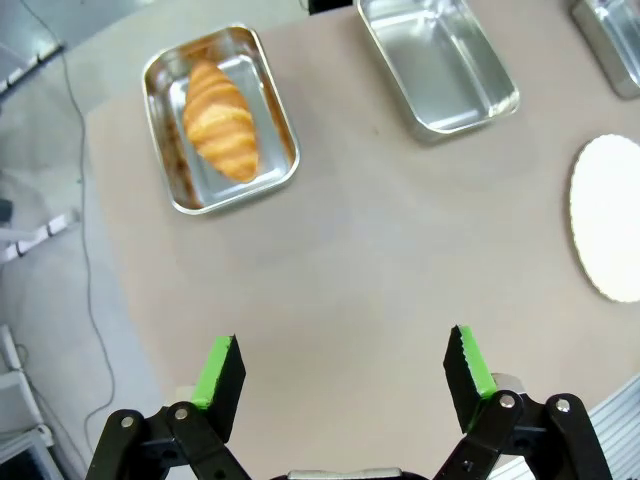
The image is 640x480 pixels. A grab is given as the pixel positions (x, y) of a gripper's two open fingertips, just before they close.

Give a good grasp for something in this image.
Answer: [[179, 137], [258, 102]]

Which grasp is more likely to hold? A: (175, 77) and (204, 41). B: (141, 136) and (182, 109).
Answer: B

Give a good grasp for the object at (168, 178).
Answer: [[142, 135], [184, 122]]

